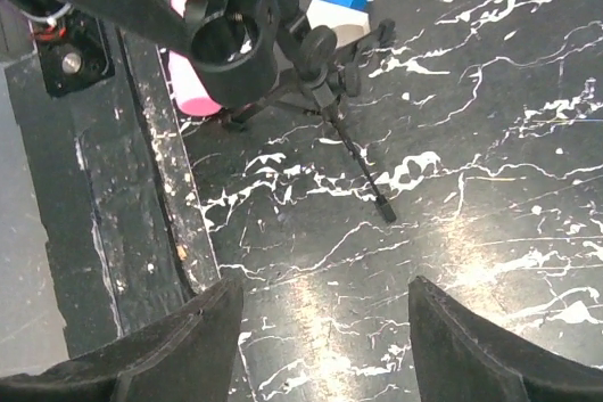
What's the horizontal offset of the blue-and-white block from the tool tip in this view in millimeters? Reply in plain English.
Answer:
Compared with the fingertips, the blue-and-white block sits off to the side by 10 millimeters to the right.
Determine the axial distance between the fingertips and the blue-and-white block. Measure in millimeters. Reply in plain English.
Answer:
Depth-wise, along the approach, the blue-and-white block lies in front of the fingers by 281 millimeters.
